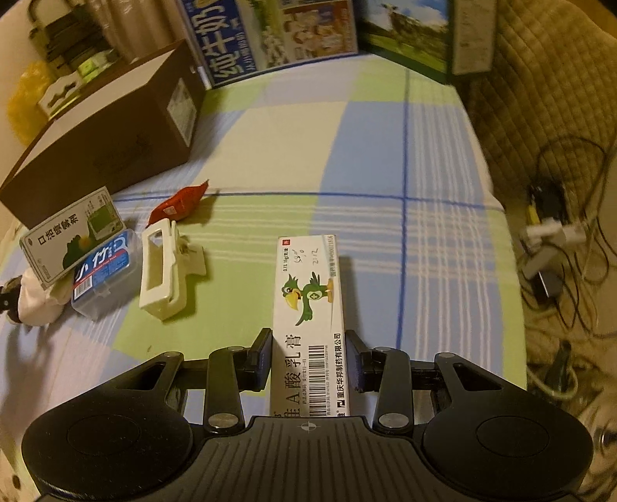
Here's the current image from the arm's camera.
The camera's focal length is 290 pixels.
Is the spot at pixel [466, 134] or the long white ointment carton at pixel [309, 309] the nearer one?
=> the long white ointment carton at pixel [309, 309]
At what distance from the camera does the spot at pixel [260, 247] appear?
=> approximately 234 mm
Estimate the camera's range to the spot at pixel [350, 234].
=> approximately 226 mm
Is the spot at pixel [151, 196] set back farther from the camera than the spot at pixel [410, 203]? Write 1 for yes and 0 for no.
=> 1
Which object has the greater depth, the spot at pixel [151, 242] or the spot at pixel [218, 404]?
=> the spot at pixel [151, 242]
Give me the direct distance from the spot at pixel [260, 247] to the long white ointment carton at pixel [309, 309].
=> approximately 110 mm
